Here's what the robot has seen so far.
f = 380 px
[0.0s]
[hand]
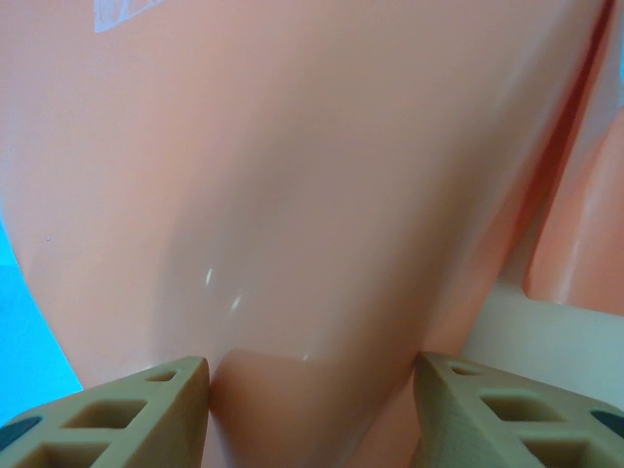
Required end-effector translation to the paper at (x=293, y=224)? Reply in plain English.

Shift 4 mm left, 37 mm up and 6 mm forward.

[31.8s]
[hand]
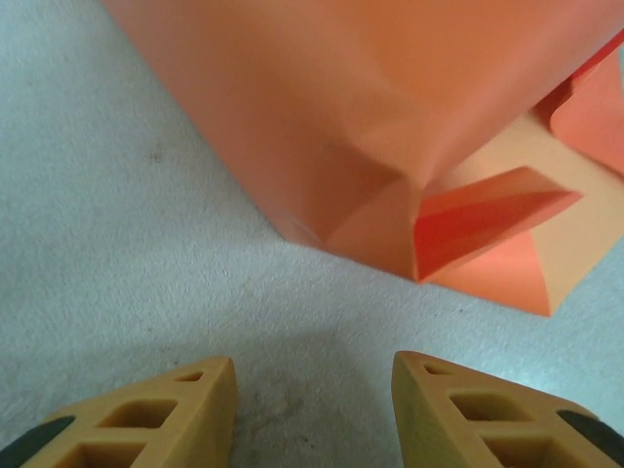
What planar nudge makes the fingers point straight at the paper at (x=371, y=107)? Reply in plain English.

7 mm right and 66 mm up to line up with the paper at (x=371, y=107).

